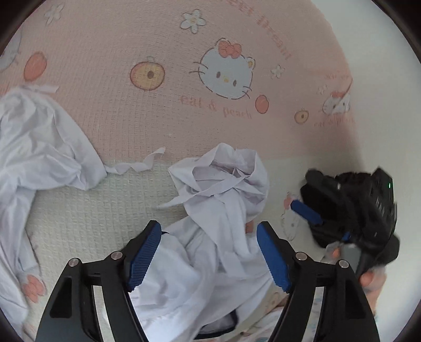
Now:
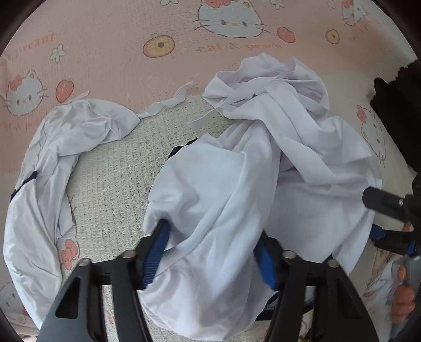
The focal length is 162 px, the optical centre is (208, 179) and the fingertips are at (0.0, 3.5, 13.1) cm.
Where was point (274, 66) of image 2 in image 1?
[238, 163]
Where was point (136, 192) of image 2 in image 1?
[103, 253]
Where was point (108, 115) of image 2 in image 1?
[76, 155]
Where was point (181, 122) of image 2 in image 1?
[144, 192]
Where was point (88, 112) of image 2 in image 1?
[53, 130]
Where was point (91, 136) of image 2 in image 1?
[56, 178]
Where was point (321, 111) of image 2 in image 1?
[255, 212]
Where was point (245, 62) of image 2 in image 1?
[218, 148]
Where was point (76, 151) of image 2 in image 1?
[37, 187]
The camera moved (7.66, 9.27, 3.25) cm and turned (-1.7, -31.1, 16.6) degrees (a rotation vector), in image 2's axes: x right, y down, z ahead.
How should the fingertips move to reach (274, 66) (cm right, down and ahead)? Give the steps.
Match in image 1: (238, 163)
Lens distortion: too large to triangulate
Depth ≈ 17.8 cm
Right of the camera ≈ 9.6 cm
Down from the camera ≈ -16.4 cm
From the fingertips = (right, down, depth) - fingertips = (9.6, -16.4, 17.8) - (0.0, 3.5, 13.1) = (9.6, -19.9, 4.7) cm
Between the fingers? no
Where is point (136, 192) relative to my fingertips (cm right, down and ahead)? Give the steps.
Match in image 1: (103, 253)
Lens distortion: too large to triangulate
Depth ≈ 16.9 cm
Right of the camera ≈ -8.0 cm
Down from the camera ≈ 1.5 cm
From the fingertips = (right, down, depth) - fingertips = (-8.0, 1.5, 16.9) - (0.0, 3.5, 13.1) = (-8.0, -2.0, 3.8) cm
Between the fingers? no
